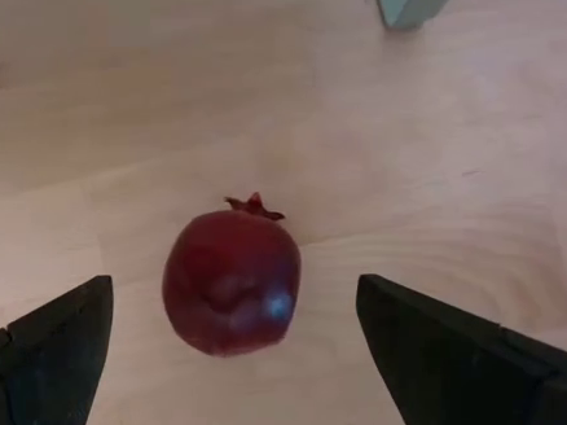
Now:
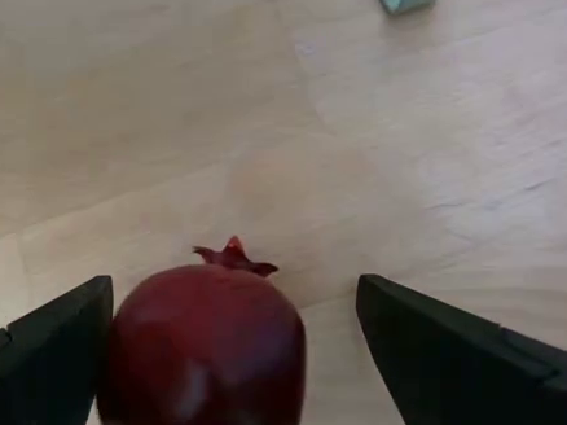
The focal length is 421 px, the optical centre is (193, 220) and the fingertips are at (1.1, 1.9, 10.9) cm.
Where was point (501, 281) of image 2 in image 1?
[443, 237]
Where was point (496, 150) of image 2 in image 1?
[448, 143]
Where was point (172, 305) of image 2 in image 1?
[216, 235]
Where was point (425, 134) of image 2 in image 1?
[400, 126]
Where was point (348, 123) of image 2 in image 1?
[346, 112]
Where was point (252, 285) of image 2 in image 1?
[267, 226]
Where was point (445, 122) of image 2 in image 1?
[416, 119]
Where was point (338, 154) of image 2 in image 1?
[336, 136]
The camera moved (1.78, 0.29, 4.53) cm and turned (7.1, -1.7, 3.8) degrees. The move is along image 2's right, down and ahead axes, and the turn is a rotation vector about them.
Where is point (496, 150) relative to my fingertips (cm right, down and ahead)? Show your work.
Match in image 1: (448, 143)
Lens distortion: small
With the camera's turn undone = (448, 143) rotated by (-7.1, 1.7, -3.8) degrees = (457, 178)
Shift in x = 457 - 496 = -39 px
Pixels from centre = 457 - 193 = 264 px
Depth = (focal length * move right - pixels from centre * move ahead) / shift = (421 * 1.78 - 264 * 4.53) / (-39) = (749.38 - 1195.92) / (-39) = -446.54 / (-39) = 11.4 cm
Right of the camera ≈ 8.4 cm
Down from the camera ≈ -1.9 cm
From the fingertips = (right, down, depth) - fingertips = (8.4, -1.9, 11.4) - (1.1, 1.9, 10.9) = (7.3, -3.8, 0.5) cm
Would the fingertips close on that exact spot? no
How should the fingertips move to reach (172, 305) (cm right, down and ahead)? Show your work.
Match in image 1: (216, 235)
Lens distortion: small
With the camera's turn undone = (216, 235) rotated by (-7.1, 1.7, -3.8) degrees = (232, 286)
Shift in x = 232 - 172 = 60 px
Pixels from centre = 232 - 193 = 39 px
Depth = (focal length * move right - pixels from centre * move ahead) / shift = (421 * 1.78 - 39 * 4.53) / 60 = (749.38 - 176.67) / 60 = 572.71 / 60 = 9.5 cm
Right of the camera = (x - centre x) * depth / focal length = (172 - 193) * 9.5 / 421 = -0.5 cm
Down from the camera = (y - centre y) * depth / focal length = (305 - 220) * 9.5 / 421 = 1.9 cm
From the fingertips = (right, down, depth) - fingertips = (-0.5, 1.9, 9.5) - (1.1, 1.9, 10.9) = (-1.6, 0.0, -1.4) cm
Would the fingertips close on that exact spot? yes
